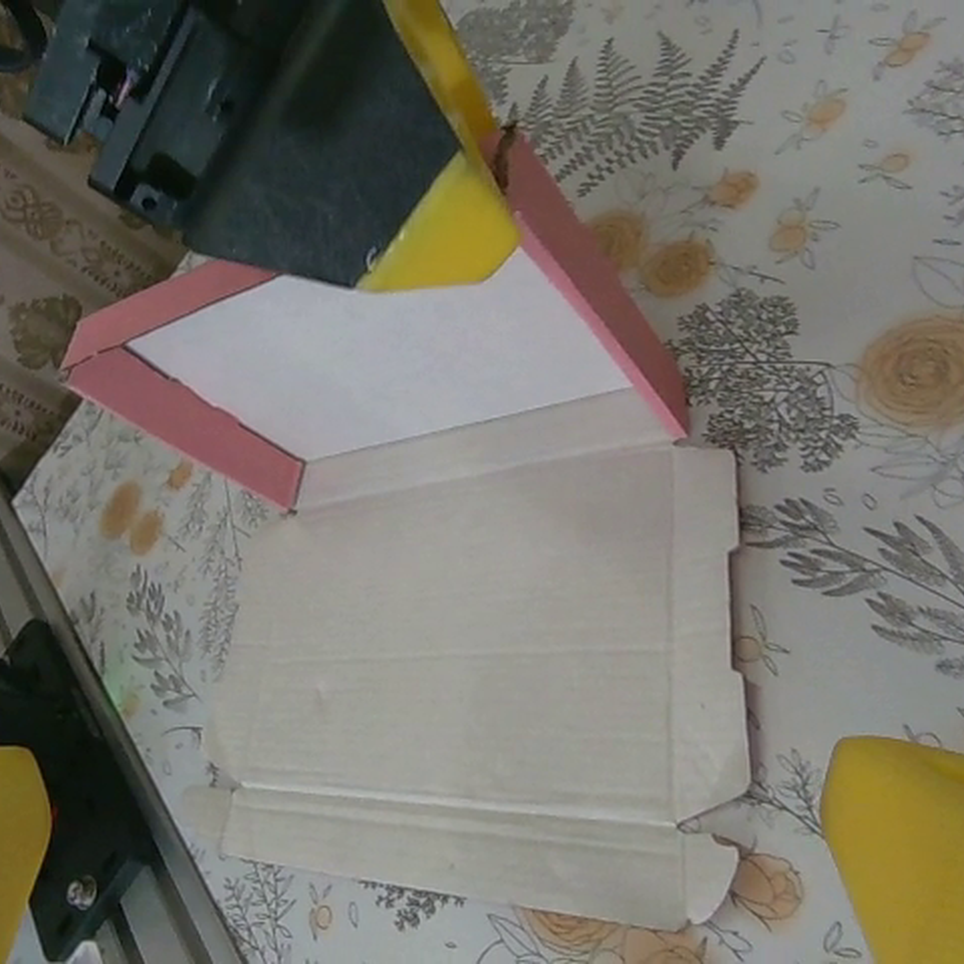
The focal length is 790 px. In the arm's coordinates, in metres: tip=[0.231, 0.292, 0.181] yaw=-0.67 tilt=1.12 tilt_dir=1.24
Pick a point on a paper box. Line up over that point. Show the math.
Paper box: at (480, 693)
Where the gripper would land: (788, 888)
Gap right in the image ≈ -0.091 m
Gap up in the image ≈ 0.070 m
Image right, in the arm's axes = (cos(yaw), sin(yaw)) = (cos(-0.67), sin(-0.67)) = (0.784, -0.621)
Image up, in the arm's axes = (-sin(yaw), cos(yaw)) = (0.621, 0.784)
Move = gap right · image right + gap up · image up = -0.091 · (0.784, -0.621) + 0.070 · (0.621, 0.784) = (-0.028, 0.111) m
Goal = tip + move = (0.231, 0.292) + (-0.028, 0.111) = (0.203, 0.403) m
Distance to move = √((-0.028)² + 0.111²) = 0.114 m
Lined up to begin with (within 0.02 m)? 0.114 ≥ 0.02, so no
